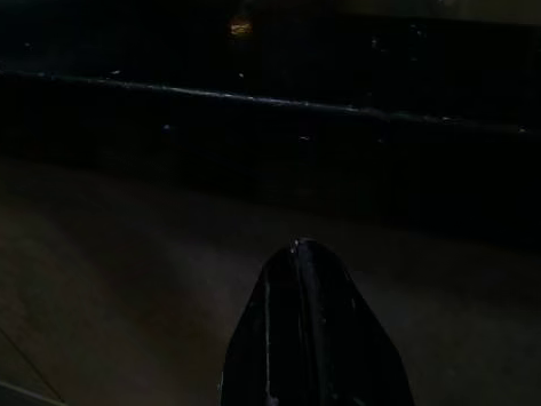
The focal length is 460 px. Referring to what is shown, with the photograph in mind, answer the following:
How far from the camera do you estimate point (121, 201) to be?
0.236m

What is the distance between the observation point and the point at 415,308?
21.1 cm

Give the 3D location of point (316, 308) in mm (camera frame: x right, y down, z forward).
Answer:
(8, 18, 80)

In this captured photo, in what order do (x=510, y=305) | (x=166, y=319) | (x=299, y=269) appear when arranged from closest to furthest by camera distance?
1. (x=299, y=269)
2. (x=510, y=305)
3. (x=166, y=319)

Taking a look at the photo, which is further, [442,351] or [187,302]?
[187,302]

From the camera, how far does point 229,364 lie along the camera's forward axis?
0.076 m

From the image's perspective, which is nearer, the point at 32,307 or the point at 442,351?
the point at 442,351

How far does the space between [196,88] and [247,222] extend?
0.079 meters

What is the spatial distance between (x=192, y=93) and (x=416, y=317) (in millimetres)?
146

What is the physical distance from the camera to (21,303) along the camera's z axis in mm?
405

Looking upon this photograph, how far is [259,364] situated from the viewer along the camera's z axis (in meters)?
0.074

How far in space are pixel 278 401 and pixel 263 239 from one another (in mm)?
148

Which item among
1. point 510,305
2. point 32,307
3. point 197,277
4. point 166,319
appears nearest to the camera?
point 510,305

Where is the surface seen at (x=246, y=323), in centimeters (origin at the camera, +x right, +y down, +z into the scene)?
(-0.4, 2.1, 8.2)

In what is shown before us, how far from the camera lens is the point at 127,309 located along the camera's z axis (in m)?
0.334

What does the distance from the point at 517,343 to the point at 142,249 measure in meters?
0.197

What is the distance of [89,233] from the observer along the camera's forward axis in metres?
0.274

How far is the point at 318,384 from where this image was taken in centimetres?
7.0

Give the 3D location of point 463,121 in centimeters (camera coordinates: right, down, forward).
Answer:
(5.3, -2.2, 12.6)

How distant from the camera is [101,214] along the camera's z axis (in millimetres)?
253

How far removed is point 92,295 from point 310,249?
11.33 inches

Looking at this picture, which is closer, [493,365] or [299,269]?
[299,269]

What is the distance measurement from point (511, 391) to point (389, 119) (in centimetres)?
18.2
